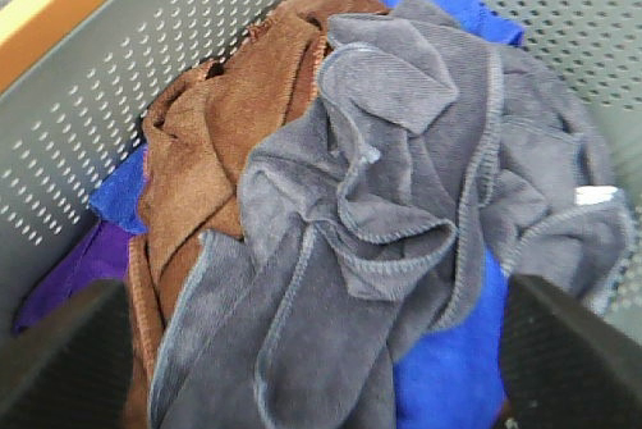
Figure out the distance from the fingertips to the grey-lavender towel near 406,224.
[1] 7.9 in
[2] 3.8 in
[1] 7.9 in
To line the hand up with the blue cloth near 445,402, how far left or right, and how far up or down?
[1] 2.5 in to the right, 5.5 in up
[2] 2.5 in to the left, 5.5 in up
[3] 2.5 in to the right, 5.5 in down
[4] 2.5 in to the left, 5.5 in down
[3] 2.5 in to the right, 5.5 in down
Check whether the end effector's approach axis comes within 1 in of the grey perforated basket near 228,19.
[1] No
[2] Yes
[1] No
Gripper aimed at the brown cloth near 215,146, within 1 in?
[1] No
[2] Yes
[1] No
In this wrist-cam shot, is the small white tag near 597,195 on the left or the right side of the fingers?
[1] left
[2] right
[2] right
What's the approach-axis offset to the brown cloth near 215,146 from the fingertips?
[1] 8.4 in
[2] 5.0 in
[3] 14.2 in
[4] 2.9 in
[1] 8.4 in
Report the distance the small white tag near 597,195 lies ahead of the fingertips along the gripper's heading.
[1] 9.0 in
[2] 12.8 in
[1] 9.0 in
